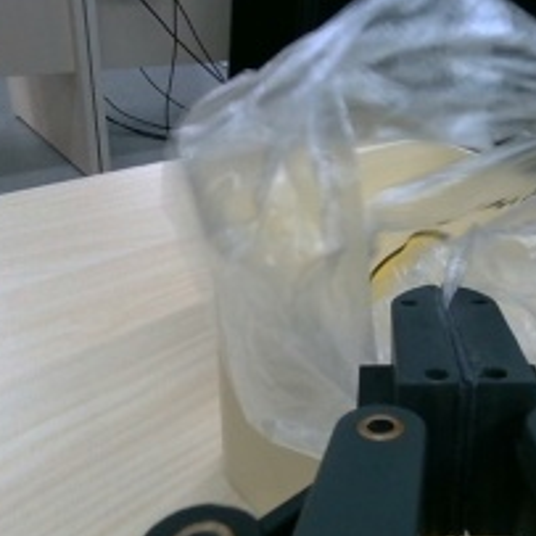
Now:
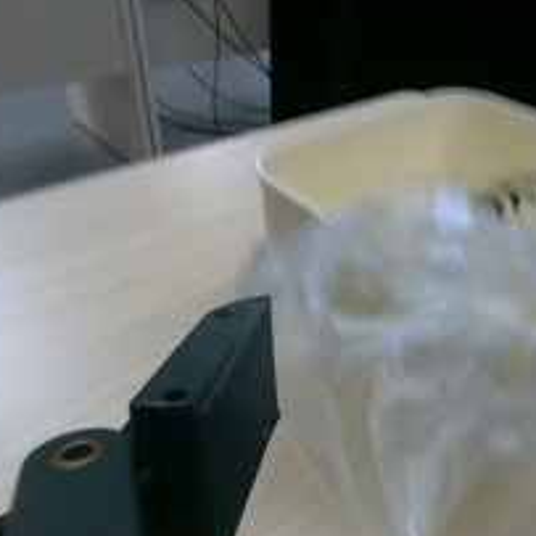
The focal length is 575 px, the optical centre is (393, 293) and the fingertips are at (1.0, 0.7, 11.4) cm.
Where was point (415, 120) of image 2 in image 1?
[394, 154]
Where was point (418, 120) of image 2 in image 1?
[396, 154]
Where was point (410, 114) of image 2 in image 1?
[390, 150]
